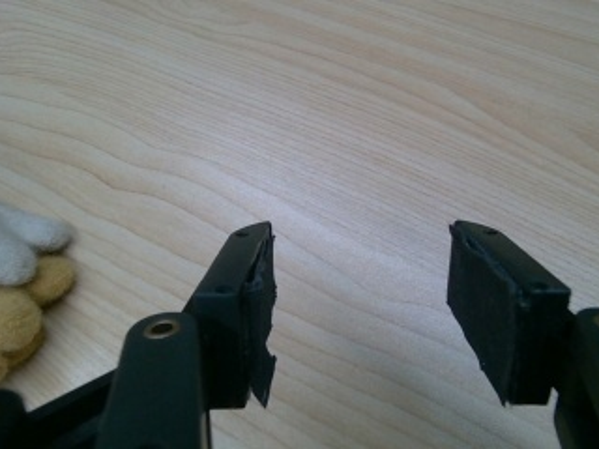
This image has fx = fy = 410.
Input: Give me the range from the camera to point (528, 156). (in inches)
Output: It's about 7 in away.
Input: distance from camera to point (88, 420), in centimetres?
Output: It's about 7 cm away.
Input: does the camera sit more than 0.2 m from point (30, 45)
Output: Yes.
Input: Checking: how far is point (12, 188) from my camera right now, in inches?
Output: Estimated at 8 in.
